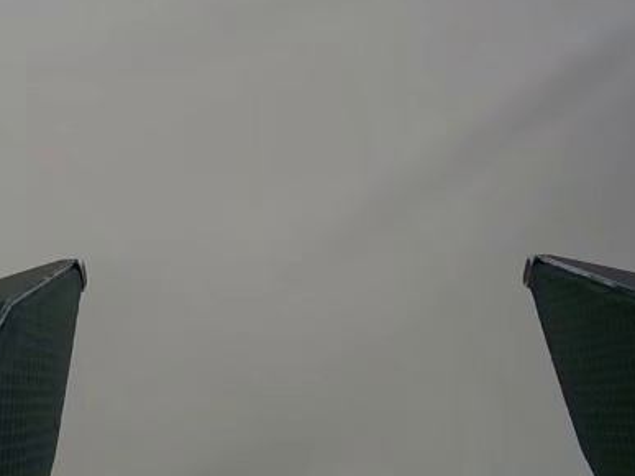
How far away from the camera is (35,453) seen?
74mm

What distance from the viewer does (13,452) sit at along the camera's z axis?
2.65 inches

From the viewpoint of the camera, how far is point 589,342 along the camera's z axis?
0.09 metres

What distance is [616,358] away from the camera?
82 mm
